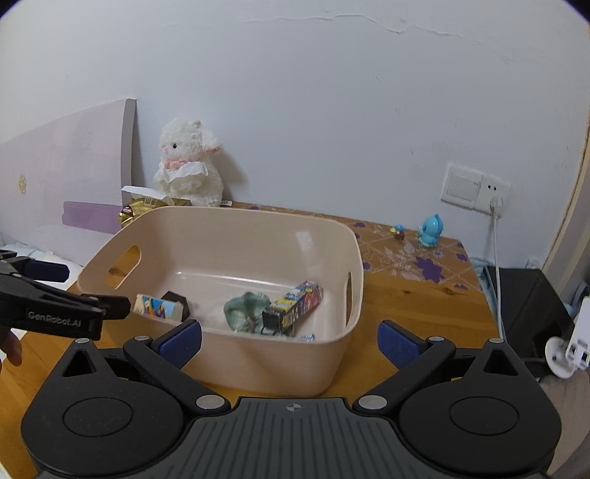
Q1. Determine the distance from the spot at (265, 367) to the spot at (476, 406). (Unit: centimetres) Leave out the unit.
A1. 18.8

Q2. Determine the distance from the spot at (193, 292) to the spot at (264, 136). (Unit: centimetres) Leave out the unit.
A2. 37.1

Q3. Determine the distance from the spot at (259, 238) to the spot at (411, 90). (Unit: centimetres) Leave out the unit.
A3. 41.8

Q4. How far into the scene is the spot at (476, 406), counting from the camera, in centimetres? Leave out the unit.
A4. 4.8

Q5. Tell me the distance from the viewpoint to the spot at (193, 292). (Unit: centimetres) Leave out the unit.
A5. 39.2

Q6. Need depth of the spot at (526, 295) from the camera. (Unit: centimetres) Leave out the unit.
A6. 48.6

Q7. which is nearer, the spot at (411, 90) or the spot at (265, 367)
A7. spot at (265, 367)

Q8. Which is nearer in depth, the spot at (264, 136) or the spot at (259, 238)?
A8. spot at (259, 238)

